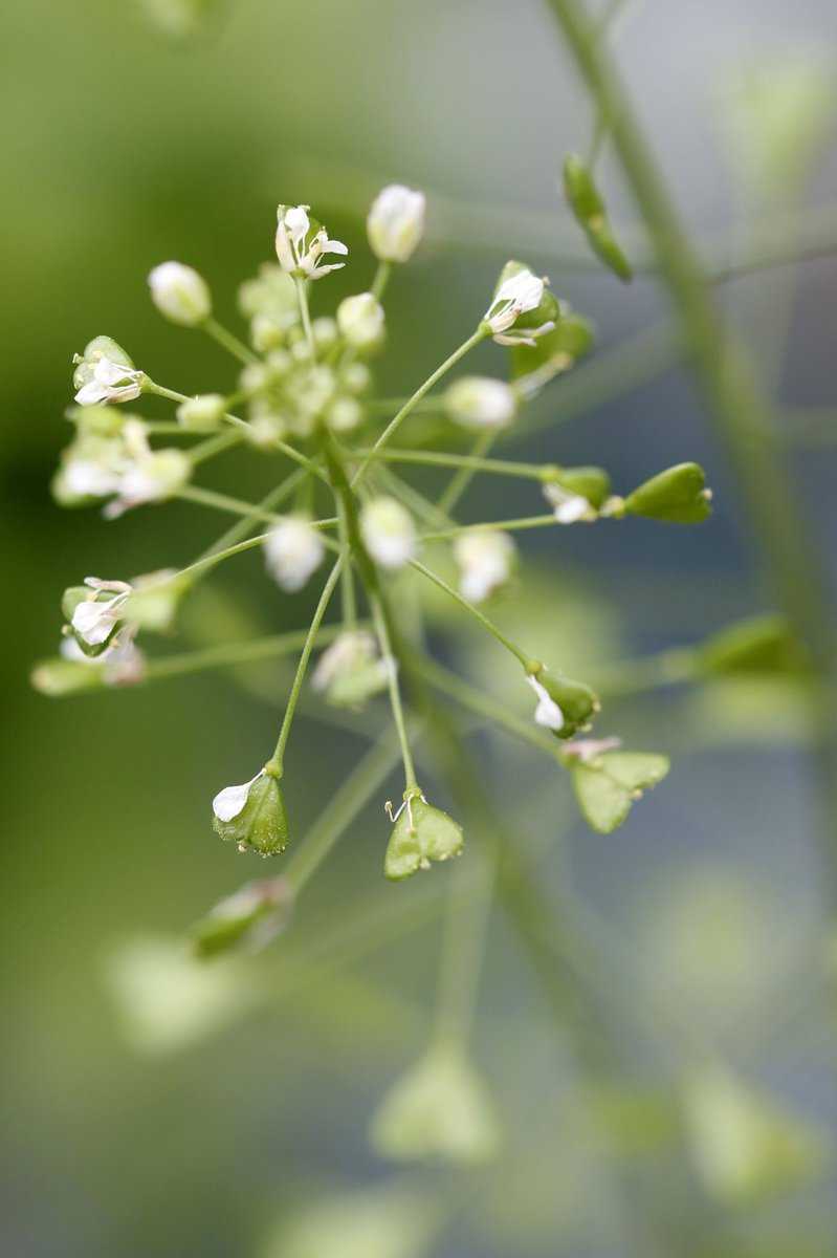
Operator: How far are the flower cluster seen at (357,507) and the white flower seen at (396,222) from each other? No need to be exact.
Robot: 1 cm
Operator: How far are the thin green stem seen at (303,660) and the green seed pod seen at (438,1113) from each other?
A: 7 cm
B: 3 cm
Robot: B
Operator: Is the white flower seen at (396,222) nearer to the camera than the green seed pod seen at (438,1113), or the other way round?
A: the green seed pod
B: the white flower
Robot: B
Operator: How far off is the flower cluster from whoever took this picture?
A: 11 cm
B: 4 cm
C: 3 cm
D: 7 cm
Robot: D
